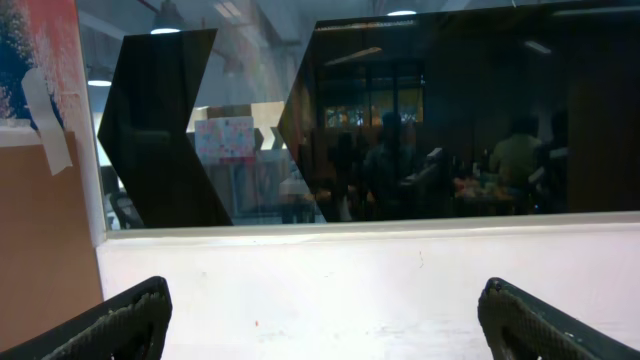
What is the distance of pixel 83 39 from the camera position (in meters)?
0.70

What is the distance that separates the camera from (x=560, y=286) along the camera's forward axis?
656mm

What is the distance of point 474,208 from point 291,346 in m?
0.50

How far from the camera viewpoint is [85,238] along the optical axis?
67.4 cm

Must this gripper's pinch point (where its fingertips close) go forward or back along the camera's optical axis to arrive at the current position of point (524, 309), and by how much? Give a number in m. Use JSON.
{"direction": "back", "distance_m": 0.019}

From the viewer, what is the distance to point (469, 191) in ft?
2.25

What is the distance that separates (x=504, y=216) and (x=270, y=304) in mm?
536

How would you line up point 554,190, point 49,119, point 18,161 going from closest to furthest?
point 18,161 → point 49,119 → point 554,190

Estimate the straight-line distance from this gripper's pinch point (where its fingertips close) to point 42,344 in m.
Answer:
0.06

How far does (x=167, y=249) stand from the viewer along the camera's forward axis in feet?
2.30

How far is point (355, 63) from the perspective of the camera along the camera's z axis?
0.67 meters

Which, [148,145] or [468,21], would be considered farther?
[148,145]

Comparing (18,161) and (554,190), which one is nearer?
(18,161)

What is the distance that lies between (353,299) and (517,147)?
465 mm

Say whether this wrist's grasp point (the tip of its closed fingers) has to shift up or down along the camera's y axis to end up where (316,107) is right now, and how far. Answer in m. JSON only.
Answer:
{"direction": "up", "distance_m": 0.188}

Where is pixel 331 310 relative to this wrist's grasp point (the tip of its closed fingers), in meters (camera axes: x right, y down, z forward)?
(0.020, 0.246, 0.600)

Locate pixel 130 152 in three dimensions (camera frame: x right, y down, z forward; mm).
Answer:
(-432, -63, 726)

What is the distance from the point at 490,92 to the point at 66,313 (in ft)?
3.09

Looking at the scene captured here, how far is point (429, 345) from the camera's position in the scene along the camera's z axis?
27.21 inches

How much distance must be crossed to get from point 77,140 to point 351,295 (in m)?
0.66

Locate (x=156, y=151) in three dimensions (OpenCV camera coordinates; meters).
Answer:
(-0.371, -0.064, 0.723)

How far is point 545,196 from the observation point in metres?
0.67

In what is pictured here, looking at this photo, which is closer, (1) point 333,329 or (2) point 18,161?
(2) point 18,161

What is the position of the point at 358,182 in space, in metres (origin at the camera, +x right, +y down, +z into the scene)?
(0.078, 0.005, 0.703)

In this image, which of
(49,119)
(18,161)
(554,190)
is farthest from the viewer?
(554,190)

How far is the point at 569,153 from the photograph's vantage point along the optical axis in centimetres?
65.9

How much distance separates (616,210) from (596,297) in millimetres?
184
